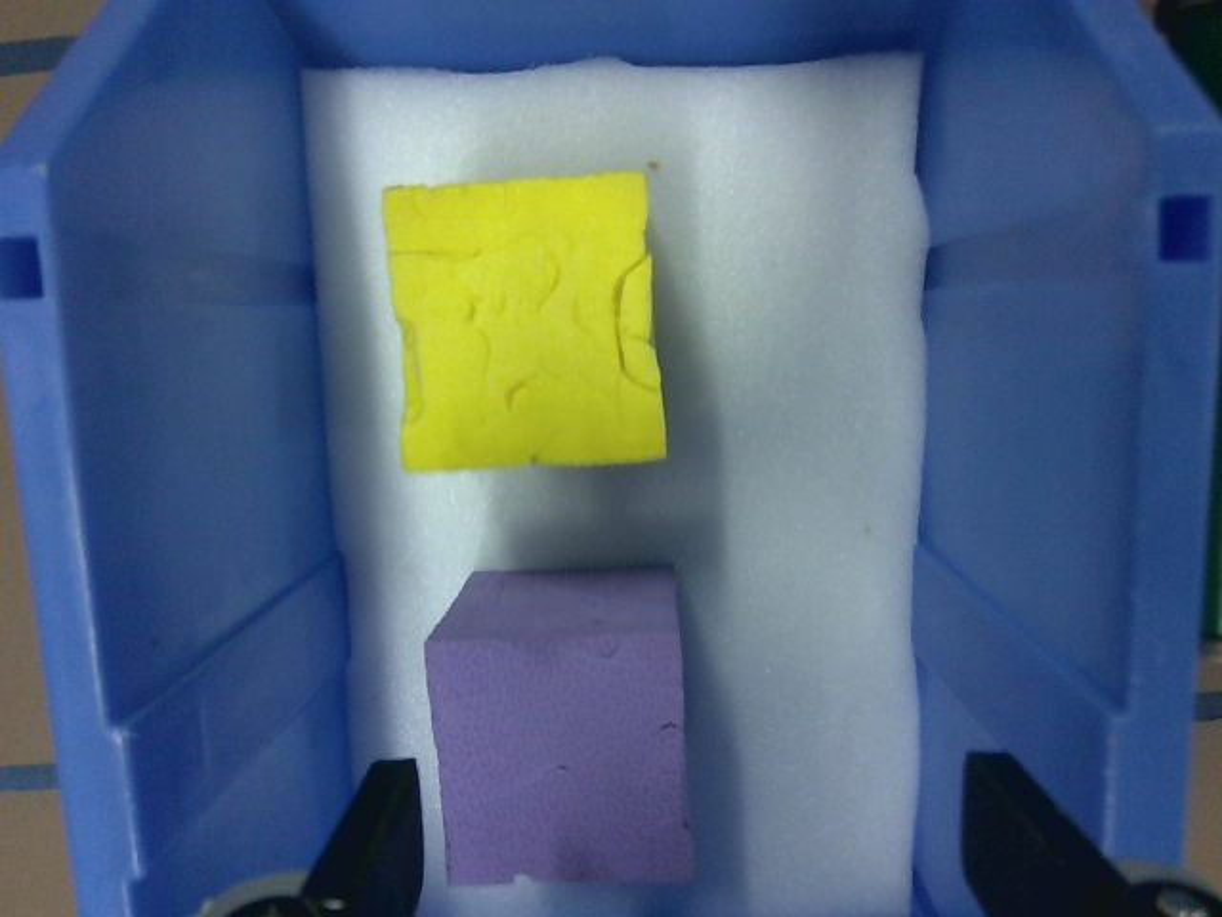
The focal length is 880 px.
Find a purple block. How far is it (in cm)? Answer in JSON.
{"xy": [558, 726], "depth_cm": 20.4}
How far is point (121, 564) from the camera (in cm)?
16.5
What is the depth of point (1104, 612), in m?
0.159
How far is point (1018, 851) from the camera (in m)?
0.121
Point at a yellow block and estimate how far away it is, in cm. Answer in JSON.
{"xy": [526, 321], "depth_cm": 19.2}
